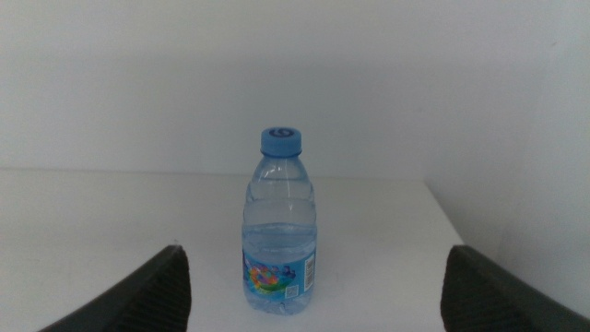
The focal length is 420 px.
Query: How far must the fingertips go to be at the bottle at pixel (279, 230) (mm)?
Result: About 223 millimetres straight-line.
